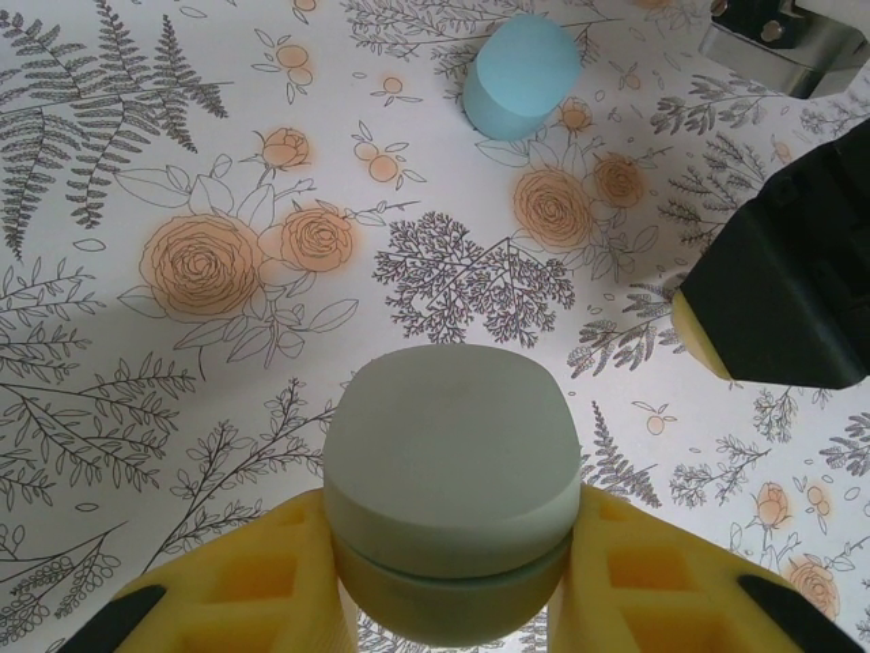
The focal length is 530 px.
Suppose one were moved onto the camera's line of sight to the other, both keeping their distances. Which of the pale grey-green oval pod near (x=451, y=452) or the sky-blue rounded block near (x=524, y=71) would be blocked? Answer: The sky-blue rounded block.
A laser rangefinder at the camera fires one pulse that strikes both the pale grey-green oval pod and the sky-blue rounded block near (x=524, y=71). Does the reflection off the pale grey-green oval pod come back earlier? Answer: Yes.
